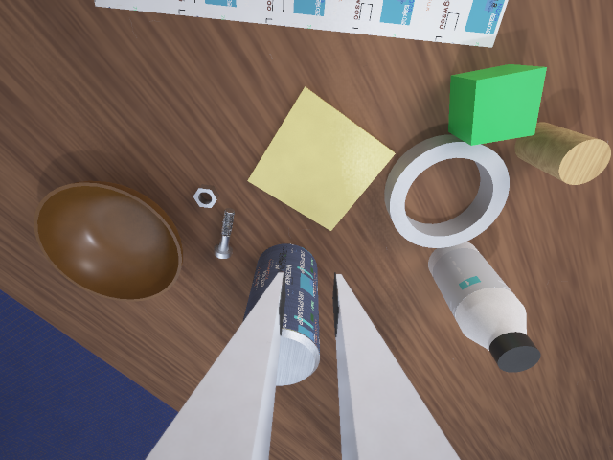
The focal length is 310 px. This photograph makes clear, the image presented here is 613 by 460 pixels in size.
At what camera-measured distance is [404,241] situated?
326mm

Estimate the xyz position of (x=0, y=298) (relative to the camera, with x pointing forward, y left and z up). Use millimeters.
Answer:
(1380, 1358, -304)

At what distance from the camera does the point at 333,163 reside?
0.28 metres

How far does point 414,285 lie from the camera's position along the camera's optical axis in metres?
0.36

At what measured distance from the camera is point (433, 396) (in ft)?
1.52

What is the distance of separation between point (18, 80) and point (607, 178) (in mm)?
520

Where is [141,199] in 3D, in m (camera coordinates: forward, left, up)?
(0.262, 0.139, 0.025)

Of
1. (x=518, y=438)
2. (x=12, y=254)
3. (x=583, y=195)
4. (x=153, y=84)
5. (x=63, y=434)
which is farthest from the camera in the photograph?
(x=63, y=434)

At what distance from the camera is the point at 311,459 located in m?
0.56

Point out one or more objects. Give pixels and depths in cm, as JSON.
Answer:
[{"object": "cube", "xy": [495, 103], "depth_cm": 21.6}, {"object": "nut", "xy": [204, 201], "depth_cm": 29.9}, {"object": "tile", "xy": [319, 161], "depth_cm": 27.9}, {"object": "bolt", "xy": [226, 233], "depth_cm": 30.8}, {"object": "can", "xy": [297, 309], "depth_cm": 24.7}, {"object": "cylinder", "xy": [564, 153], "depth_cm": 22.2}]

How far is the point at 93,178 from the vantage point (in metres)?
0.29

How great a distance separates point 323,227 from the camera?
12.56 inches

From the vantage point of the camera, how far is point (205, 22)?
0.759 ft

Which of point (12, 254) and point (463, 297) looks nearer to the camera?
point (463, 297)

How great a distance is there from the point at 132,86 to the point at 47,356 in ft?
6.32

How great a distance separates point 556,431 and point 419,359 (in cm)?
30.9

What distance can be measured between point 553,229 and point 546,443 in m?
0.44

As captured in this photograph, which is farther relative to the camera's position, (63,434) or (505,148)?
(63,434)
